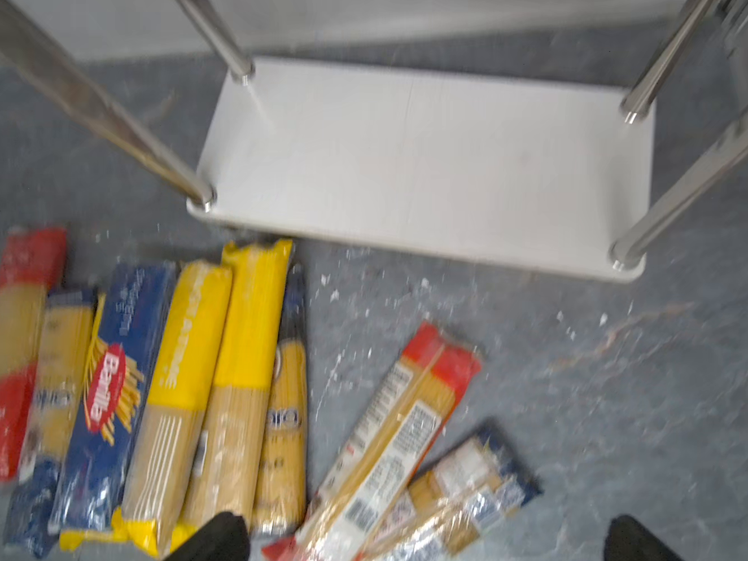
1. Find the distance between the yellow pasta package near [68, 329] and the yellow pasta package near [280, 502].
roughly 326 mm
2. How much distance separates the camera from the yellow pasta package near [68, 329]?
Looks like 450 mm.
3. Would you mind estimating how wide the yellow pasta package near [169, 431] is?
About 63 mm across.
